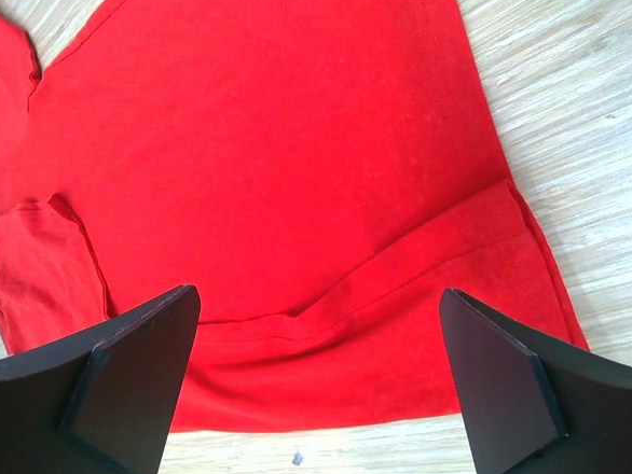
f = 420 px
1. How much farther than point (491,37) is point (379,196) from the camera? I need it in cm. Format: JSON
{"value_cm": 4.2}
2. Estimate how far from the lens point (16,396) is. I need it in cm. Format: JSON
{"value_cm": 6.2}
3. How far off is point (379,196) from point (16,396)? I need it in cm. Format: JSON
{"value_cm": 21.6}
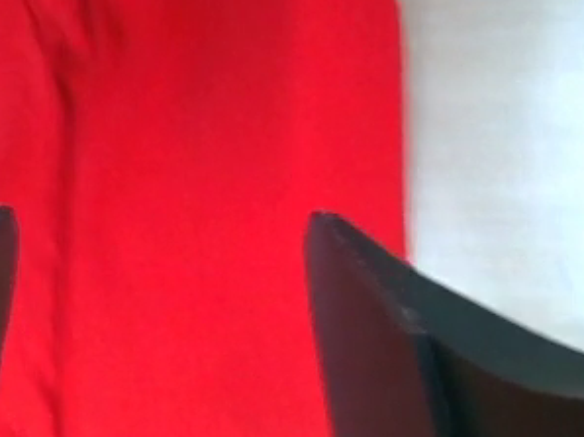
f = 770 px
4. How much farther than point (577,118) is point (136,387) from the camera? I need it in cm. Format: JSON
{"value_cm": 5.3}
5. Estimate how far from the lens point (573,287) is. I need it in cm. Format: JSON
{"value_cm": 28.6}
6. How far off is point (573,287) from point (326,91)? I need it in cm. Format: JSON
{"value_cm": 10.9}
